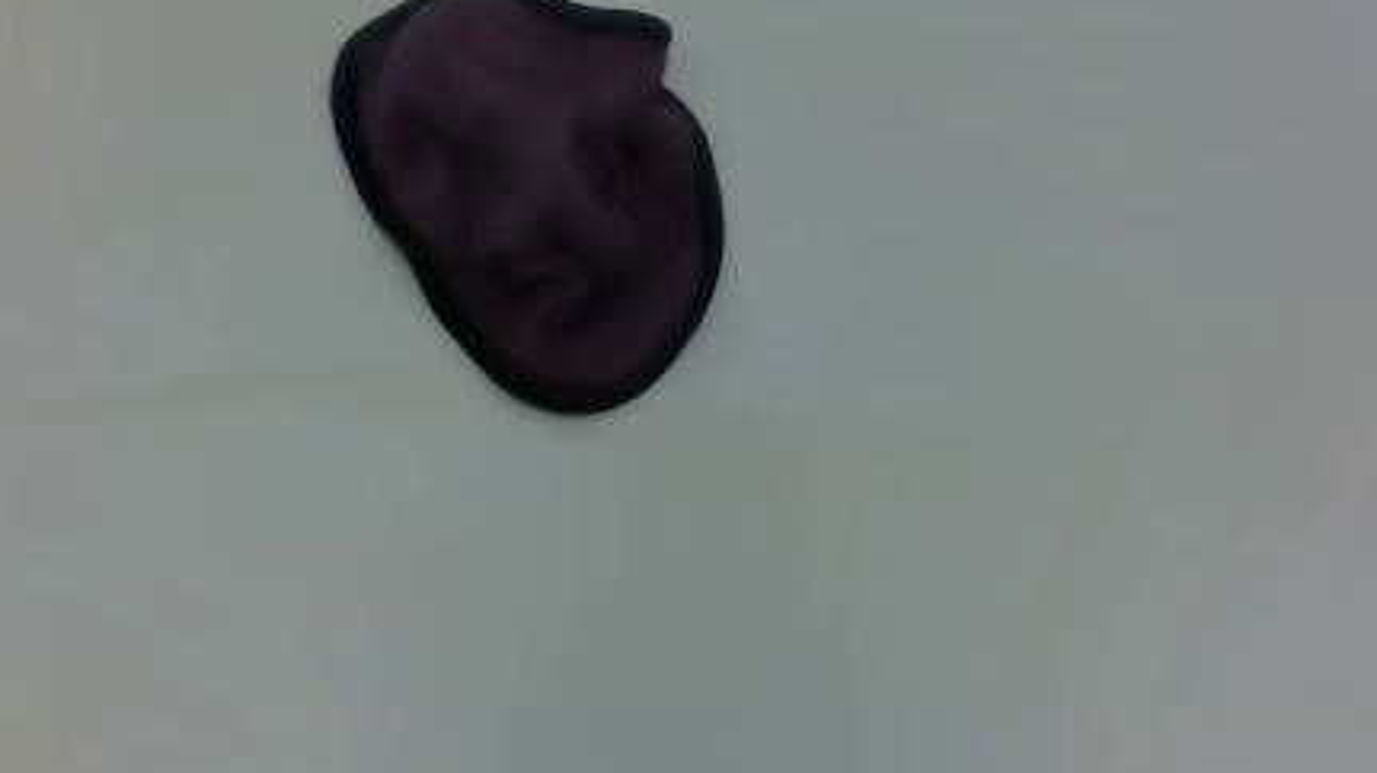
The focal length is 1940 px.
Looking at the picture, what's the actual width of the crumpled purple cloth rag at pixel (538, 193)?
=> It measures about 144 millimetres.
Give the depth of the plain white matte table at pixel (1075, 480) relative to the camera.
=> I'd estimate 576 millimetres.
